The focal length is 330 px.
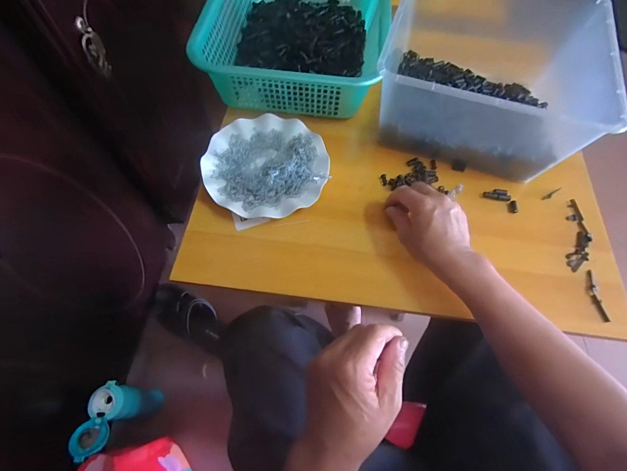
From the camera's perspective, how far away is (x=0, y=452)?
0.529m

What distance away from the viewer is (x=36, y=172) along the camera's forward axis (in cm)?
49.5

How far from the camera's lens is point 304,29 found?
2.044ft

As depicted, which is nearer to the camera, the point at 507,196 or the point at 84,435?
the point at 507,196

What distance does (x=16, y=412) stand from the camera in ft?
1.832

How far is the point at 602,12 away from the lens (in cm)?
49.1

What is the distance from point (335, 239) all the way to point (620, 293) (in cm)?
38.2

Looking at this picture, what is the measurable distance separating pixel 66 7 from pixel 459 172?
629mm

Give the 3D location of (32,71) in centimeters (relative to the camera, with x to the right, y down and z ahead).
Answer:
(-41.3, -24.0, 48.2)

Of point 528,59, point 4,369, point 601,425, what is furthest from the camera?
point 528,59

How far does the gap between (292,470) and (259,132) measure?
0.442 m

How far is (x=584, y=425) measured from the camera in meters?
0.287

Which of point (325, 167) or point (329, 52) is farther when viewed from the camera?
point (329, 52)

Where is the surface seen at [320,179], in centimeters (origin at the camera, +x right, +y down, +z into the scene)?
(1.1, -8.2, 47.8)

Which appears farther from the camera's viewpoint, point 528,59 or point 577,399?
point 528,59

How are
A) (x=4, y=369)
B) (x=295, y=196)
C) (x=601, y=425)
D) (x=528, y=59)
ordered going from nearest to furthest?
(x=601, y=425)
(x=295, y=196)
(x=4, y=369)
(x=528, y=59)

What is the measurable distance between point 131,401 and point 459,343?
2.081 ft

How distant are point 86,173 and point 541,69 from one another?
832 millimetres

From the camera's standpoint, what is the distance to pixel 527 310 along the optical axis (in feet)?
1.115

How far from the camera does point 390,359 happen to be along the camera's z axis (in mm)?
305

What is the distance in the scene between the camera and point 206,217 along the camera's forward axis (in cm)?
46.7

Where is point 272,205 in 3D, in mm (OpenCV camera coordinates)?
(-57, -42, 461)

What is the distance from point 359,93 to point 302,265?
11.22 inches
